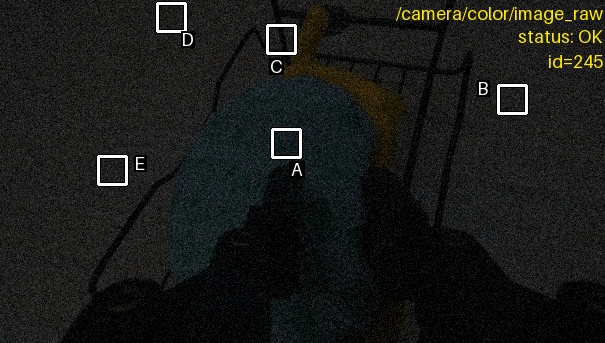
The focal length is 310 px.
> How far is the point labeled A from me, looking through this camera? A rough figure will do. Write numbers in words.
Four inches
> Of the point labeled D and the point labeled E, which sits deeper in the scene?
The point labeled D
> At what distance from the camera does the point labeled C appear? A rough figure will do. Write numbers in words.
Nine inches
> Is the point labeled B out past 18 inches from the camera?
No
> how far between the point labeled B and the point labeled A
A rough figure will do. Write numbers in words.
Eight inches
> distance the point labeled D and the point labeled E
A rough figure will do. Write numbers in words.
Eight inches
